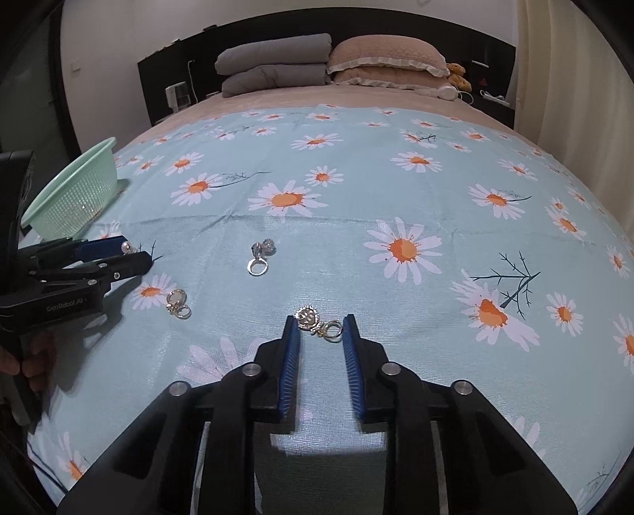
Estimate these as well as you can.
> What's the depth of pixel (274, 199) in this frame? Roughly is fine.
200 millimetres
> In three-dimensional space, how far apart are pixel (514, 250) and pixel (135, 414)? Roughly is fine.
271 millimetres
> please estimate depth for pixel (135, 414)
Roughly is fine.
81 millimetres
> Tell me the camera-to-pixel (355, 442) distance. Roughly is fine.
78 millimetres
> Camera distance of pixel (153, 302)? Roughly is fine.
132 millimetres
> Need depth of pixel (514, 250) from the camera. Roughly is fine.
144 millimetres
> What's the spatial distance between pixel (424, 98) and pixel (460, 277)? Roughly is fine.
967 millimetres
